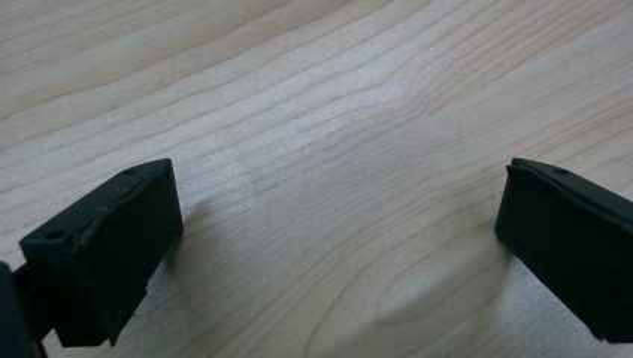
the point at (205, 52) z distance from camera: 11.9 cm.
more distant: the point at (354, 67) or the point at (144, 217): The point at (354, 67).
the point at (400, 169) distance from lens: 10.4 cm.
